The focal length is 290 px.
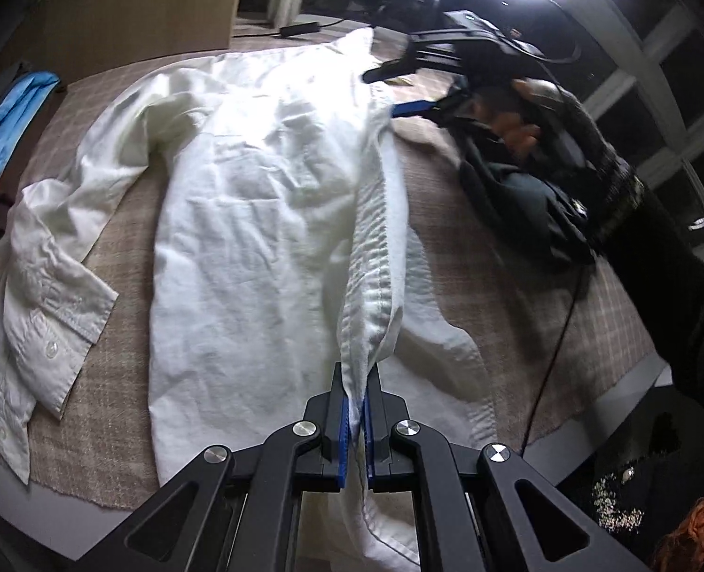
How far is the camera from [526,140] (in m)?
0.16

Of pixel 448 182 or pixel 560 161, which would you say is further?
pixel 448 182

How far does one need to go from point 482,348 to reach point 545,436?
0.408 ft

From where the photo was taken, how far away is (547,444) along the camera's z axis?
0.21m

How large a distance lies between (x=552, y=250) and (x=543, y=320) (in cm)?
8.8

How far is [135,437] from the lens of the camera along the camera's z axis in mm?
124

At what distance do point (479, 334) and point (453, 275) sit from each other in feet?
0.19

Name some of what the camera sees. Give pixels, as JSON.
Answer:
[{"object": "white shirt", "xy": [249, 221]}]

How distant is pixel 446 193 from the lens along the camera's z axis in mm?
280

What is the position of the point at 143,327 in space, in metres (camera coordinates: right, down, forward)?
(-0.135, 0.026, 0.151)

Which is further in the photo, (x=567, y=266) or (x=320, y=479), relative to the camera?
(x=567, y=266)

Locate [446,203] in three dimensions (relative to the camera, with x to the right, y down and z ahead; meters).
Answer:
(0.096, -0.084, 0.275)

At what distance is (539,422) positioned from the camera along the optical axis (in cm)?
21.5

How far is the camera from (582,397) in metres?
0.24

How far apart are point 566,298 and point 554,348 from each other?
7.7 centimetres

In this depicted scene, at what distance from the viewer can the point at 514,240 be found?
282 millimetres

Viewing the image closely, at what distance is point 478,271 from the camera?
25.8cm

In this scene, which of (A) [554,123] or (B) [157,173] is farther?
(B) [157,173]
